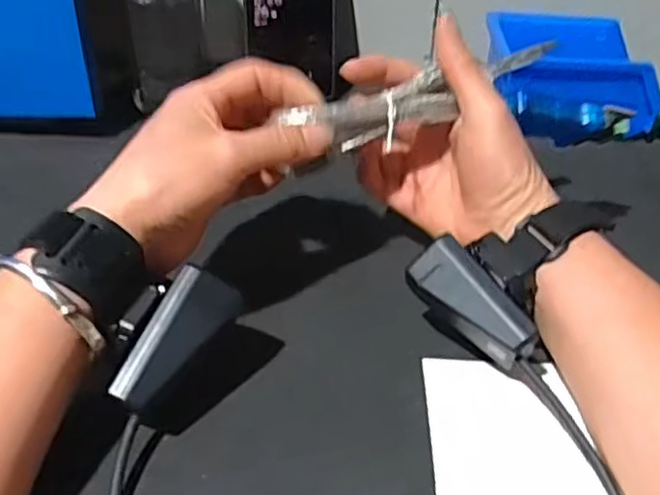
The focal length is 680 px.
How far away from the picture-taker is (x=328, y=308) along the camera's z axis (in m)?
0.393

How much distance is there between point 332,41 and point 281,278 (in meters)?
0.275

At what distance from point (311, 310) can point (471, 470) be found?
0.411 ft

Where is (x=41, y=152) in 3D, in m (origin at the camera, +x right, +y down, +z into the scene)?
(-0.214, -0.070, 0.520)

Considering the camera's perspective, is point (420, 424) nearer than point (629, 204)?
Yes

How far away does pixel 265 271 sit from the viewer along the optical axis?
421 millimetres

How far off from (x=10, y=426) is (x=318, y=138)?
0.191 m

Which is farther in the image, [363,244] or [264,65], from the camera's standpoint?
[363,244]

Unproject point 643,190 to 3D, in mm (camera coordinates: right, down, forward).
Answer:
(234, -43, 501)

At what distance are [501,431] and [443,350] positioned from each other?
0.169 feet

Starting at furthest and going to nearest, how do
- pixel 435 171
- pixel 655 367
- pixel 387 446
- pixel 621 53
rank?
pixel 621 53, pixel 435 171, pixel 387 446, pixel 655 367

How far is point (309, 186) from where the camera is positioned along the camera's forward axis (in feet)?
1.687

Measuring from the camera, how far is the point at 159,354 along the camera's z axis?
304 mm

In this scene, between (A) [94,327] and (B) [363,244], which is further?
(B) [363,244]

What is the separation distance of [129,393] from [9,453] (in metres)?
0.052

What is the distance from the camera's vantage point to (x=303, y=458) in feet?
1.027

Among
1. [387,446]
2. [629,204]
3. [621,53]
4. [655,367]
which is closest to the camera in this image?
[655,367]

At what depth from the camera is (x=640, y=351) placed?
28.9 centimetres

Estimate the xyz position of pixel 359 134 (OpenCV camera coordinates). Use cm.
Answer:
(1.6, -6.2, 37.6)

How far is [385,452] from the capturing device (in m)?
0.314

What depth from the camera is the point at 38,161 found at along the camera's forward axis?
51.0 centimetres

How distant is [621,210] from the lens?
0.496 metres

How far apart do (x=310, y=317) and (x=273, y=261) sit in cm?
5.9
